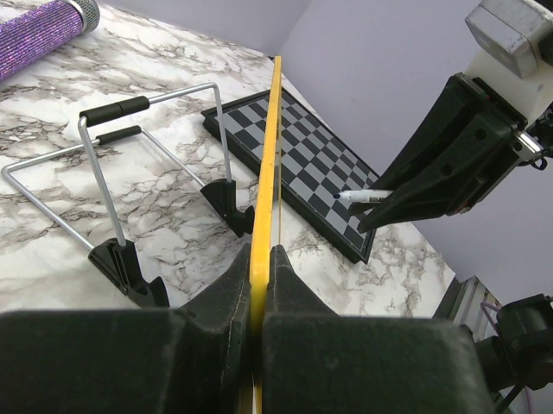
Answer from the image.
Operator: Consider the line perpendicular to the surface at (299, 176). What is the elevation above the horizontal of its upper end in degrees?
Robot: roughly 89°
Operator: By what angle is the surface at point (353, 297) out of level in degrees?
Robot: roughly 0°
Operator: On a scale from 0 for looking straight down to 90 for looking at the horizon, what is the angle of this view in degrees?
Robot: roughly 57°
